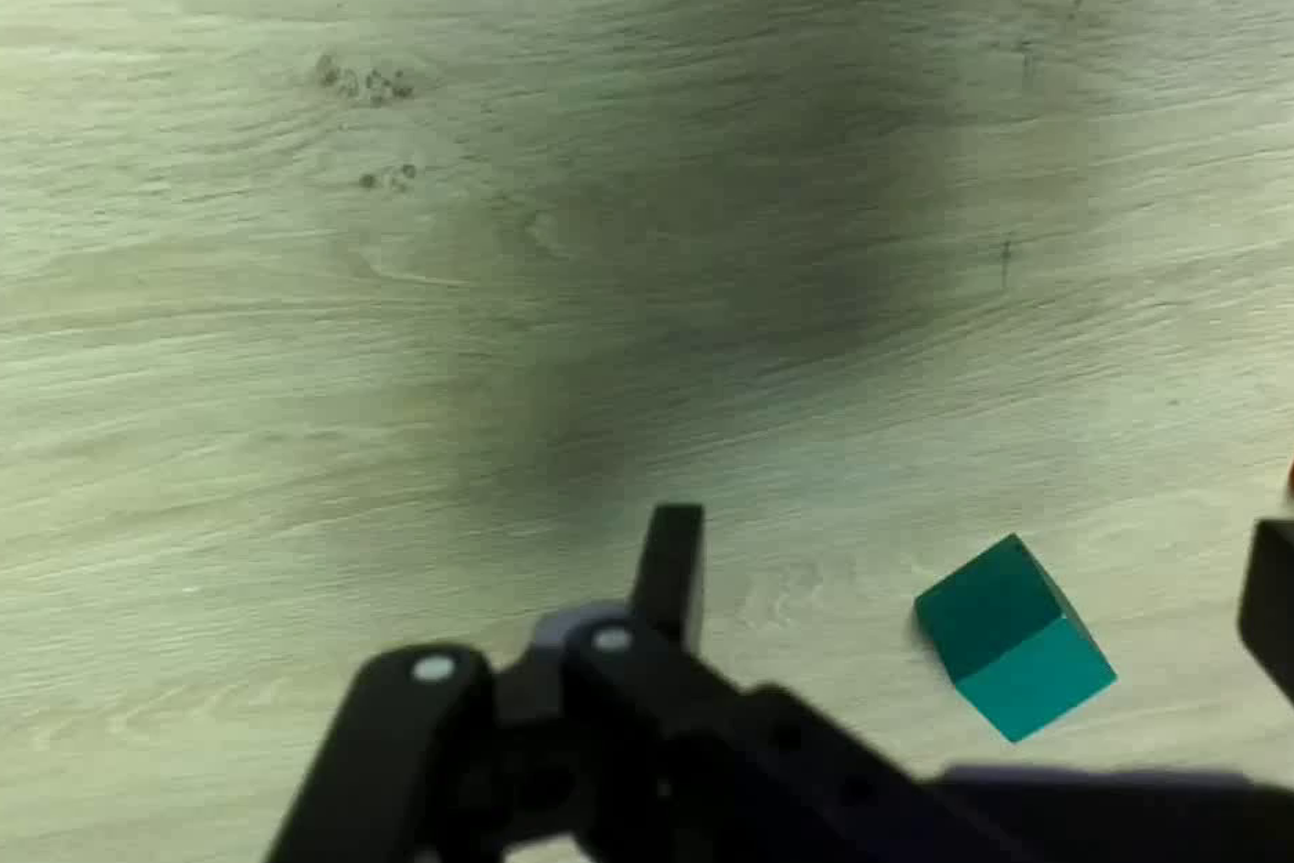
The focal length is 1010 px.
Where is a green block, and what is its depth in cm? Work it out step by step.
Position in the image: (1024, 662)
Endpoints: (961, 568), (1060, 716)
Size in pixels = sqrt((1060 - 961)^2 + (716 - 568)^2) = 178 px
Physical size: about 6.9 cm
Depth = focal length * physical size / size in pixels = 1010 * 6.9 / 178 = 39.2 cm
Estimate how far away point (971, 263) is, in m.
0.341
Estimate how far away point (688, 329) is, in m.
0.335
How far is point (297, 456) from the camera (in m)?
0.333
